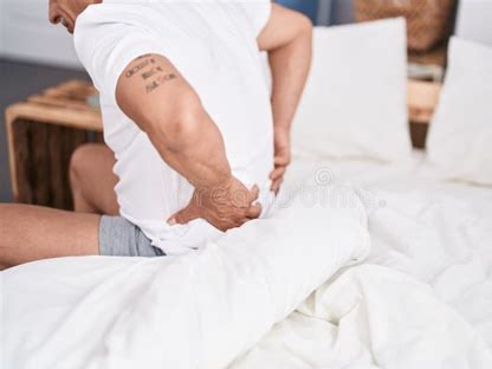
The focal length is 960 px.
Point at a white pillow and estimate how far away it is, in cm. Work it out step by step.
Location: (356, 94)
Opposite edges: (340, 157), (374, 21)
Size in the image = √((374 - 340)² + (157 - 21)²) = 140 px
Real size ≈ 45.0 cm
Distance = focal length · real size / size in the image = 960 · 45.0 / 140 = 308.6 cm
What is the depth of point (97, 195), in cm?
264.1
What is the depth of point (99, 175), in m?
2.622
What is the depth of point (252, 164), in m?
2.266
